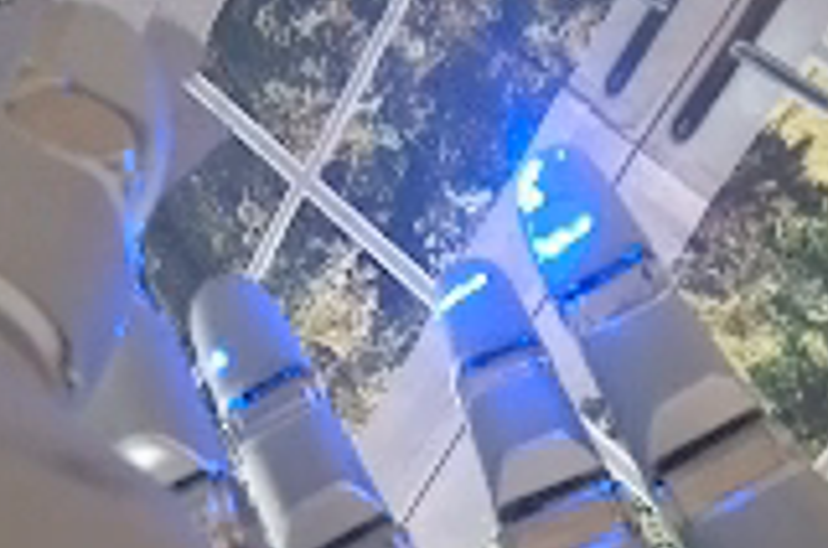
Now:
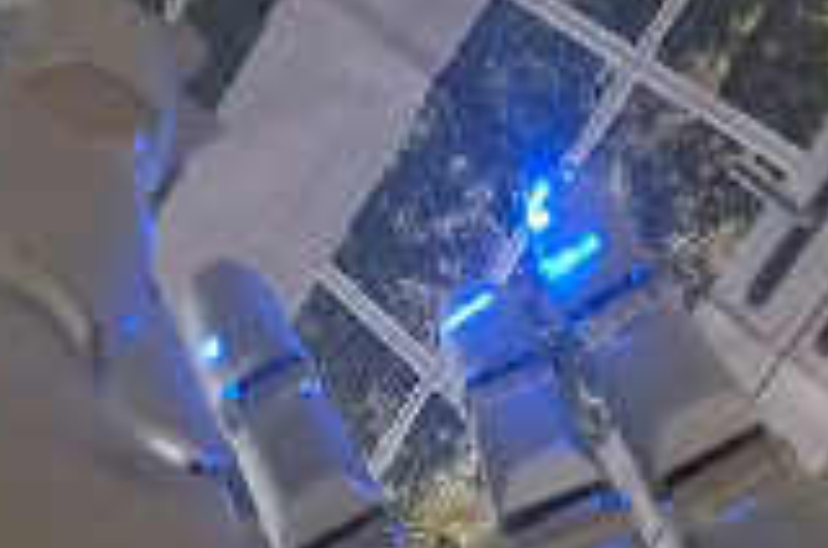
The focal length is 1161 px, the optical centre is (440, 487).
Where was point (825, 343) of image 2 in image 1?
[678, 131]
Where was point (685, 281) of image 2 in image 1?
[545, 72]
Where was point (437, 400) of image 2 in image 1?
[308, 208]
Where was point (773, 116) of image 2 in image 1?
out of view
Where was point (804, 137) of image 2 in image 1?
out of view
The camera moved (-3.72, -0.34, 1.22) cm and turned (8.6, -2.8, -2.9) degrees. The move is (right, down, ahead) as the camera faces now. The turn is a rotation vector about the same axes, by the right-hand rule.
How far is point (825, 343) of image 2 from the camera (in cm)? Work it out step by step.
Match in image 1: (678, 131)
Lens distortion: small, but non-square pixels can throw off triangulation
Estimated depth ~ 56.4 cm
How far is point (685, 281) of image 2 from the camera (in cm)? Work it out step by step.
Match in image 1: (545, 72)
Lens distortion: small, but non-square pixels can throw off triangulation
Estimated depth ~ 61.0 cm
